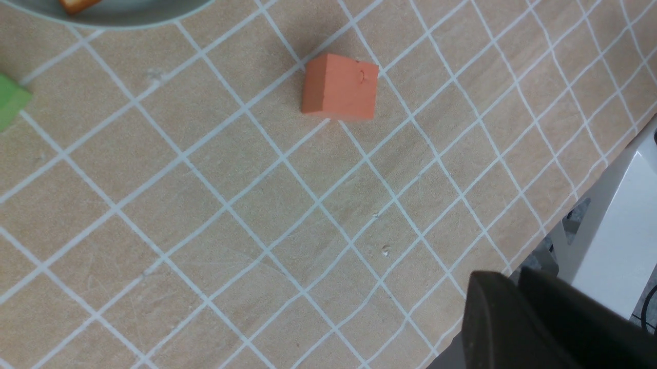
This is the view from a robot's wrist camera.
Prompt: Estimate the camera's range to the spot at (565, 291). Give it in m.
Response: Roughly 0.105m.

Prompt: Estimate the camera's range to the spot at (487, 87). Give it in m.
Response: Roughly 0.376m.

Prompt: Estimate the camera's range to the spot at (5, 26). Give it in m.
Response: Roughly 0.238m.

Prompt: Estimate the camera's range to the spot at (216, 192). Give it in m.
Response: Roughly 0.291m.

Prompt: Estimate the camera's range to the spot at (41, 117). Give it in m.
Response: Roughly 0.248m.

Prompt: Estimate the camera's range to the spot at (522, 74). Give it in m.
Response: Roughly 0.389m.

